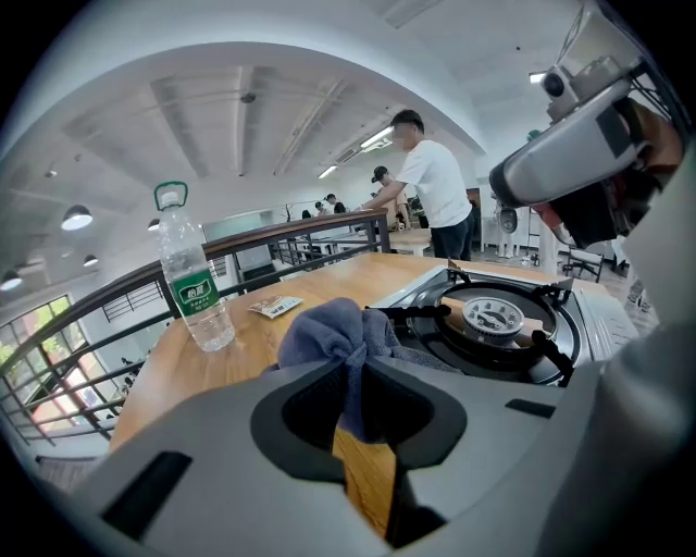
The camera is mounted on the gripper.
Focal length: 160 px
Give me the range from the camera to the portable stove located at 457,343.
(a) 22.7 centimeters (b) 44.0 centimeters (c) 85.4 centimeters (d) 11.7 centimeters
(d)

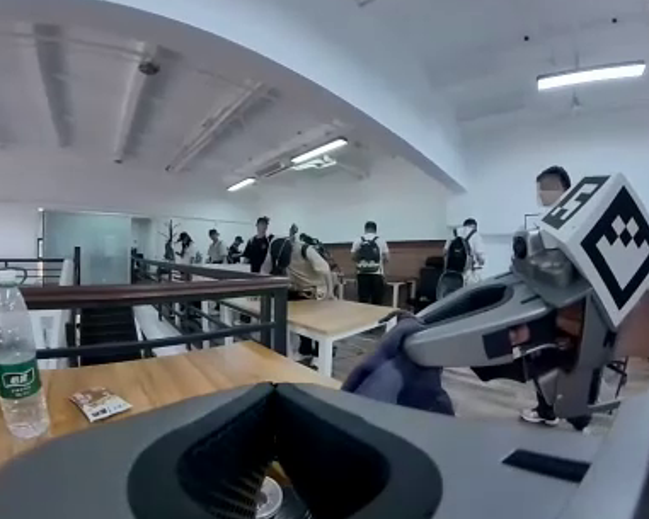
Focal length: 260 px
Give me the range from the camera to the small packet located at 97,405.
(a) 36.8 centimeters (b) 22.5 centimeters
(a)

